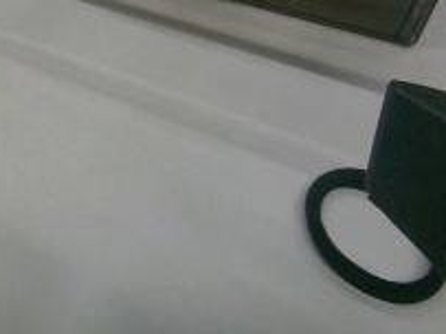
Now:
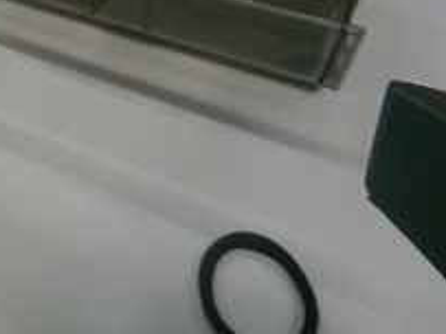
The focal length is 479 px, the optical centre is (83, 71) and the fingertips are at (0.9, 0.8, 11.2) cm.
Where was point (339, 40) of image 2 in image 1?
out of view
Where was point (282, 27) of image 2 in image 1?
out of view
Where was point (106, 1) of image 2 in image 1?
out of view
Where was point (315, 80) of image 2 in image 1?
out of view
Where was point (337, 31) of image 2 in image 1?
out of view
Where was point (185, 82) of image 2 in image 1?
[266, 34]
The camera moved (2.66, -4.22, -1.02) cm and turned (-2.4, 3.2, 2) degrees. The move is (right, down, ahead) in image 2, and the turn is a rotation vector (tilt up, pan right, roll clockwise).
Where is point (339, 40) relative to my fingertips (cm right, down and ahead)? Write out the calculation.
Same point in image 1: out of view, so can't triangulate
Depth: about 16.7 cm
Right of the camera = (x - centre x) * depth / focal length = (339 - 83) * 16.7 / 479 = 8.9 cm
Down from the camera = (y - centre y) * depth / focal length = (40 - 71) * 16.7 / 479 = -1.1 cm
Offset = (right, down, depth) - fingertips = (8.9, -1.1, 16.7) - (0.9, 0.8, 11.2) = (8.0, -1.9, 5.5) cm
Is that point where the fingertips would close? no
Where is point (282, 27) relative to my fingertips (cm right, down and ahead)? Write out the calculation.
Same point in image 1: out of view, so can't triangulate
Depth: about 17.5 cm
Right of the camera = (x - centre x) * depth / focal length = (282 - 83) * 17.5 / 479 = 7.3 cm
Down from the camera = (y - centre y) * depth / focal length = (27 - 71) * 17.5 / 479 = -1.6 cm
Offset = (right, down, depth) - fingertips = (7.3, -1.6, 17.5) - (0.9, 0.8, 11.2) = (6.4, -2.4, 6.3) cm
Is that point where the fingertips would close? no
